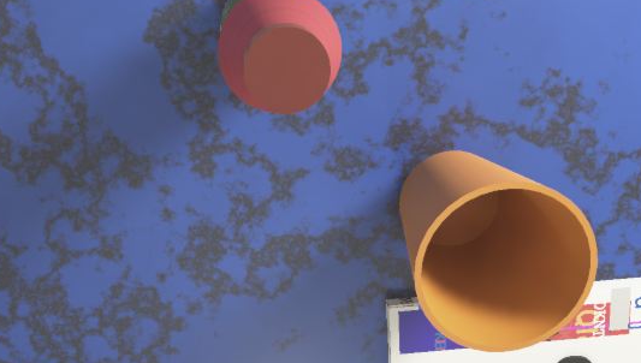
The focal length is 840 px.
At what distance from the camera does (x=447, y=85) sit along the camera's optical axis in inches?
17.73

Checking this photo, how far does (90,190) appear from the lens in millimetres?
447

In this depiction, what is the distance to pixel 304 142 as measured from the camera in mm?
451

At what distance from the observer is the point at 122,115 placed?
437mm

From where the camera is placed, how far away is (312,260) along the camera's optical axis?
1.547ft

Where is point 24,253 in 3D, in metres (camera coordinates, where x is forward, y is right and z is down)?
(0.454, -0.164, 0.040)

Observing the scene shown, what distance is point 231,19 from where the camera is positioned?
321mm

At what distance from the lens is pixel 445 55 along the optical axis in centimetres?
44.5

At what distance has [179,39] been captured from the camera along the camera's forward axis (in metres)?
0.429

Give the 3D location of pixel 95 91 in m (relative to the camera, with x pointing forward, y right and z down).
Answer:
(0.432, -0.118, -0.047)
